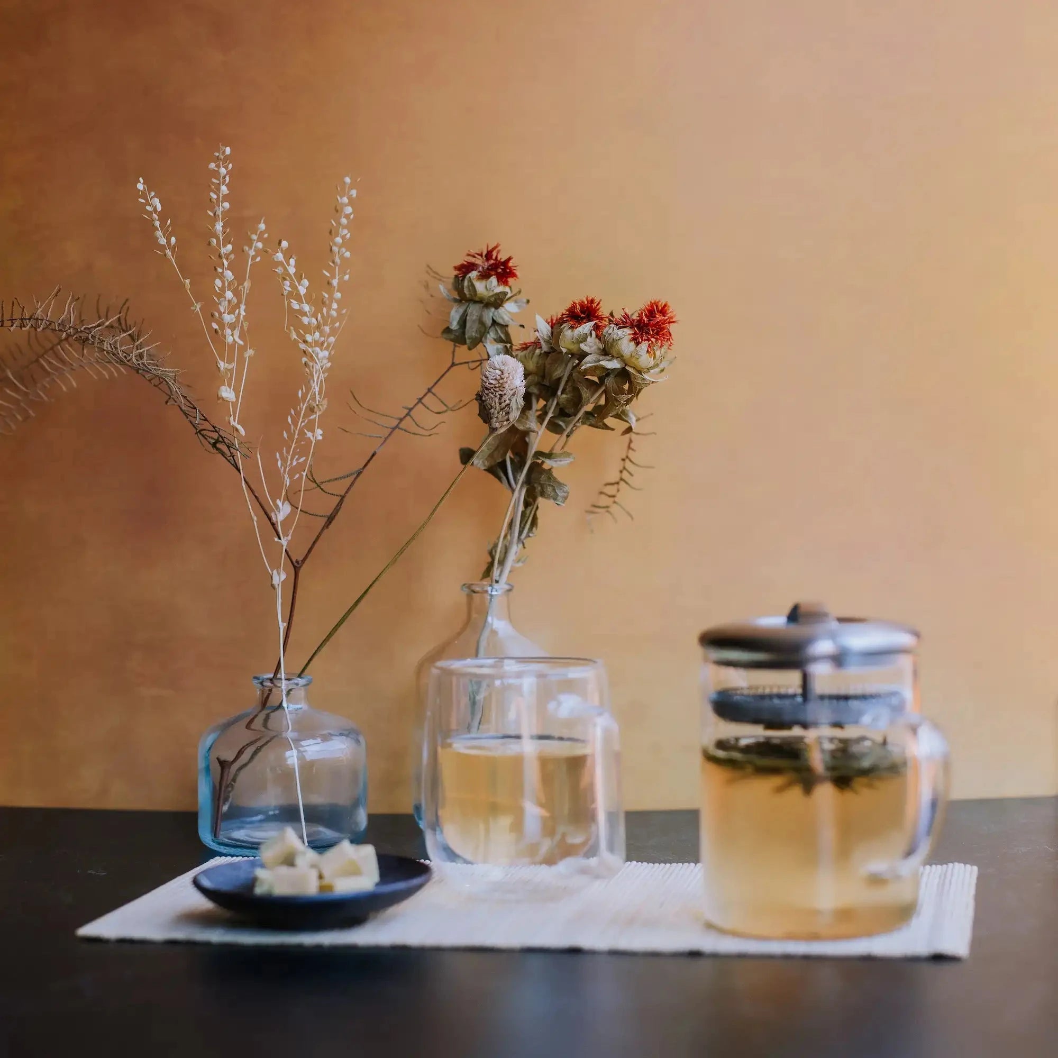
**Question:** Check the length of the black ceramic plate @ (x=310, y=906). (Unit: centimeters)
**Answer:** 10.3

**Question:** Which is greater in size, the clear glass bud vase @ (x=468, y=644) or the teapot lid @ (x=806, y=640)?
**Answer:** clear glass bud vase

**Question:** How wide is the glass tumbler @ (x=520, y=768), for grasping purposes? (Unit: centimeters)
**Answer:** 9.2

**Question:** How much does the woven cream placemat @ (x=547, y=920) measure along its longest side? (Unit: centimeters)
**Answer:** 41.4

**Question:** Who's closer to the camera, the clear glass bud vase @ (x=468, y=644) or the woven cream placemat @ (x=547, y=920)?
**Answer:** woven cream placemat

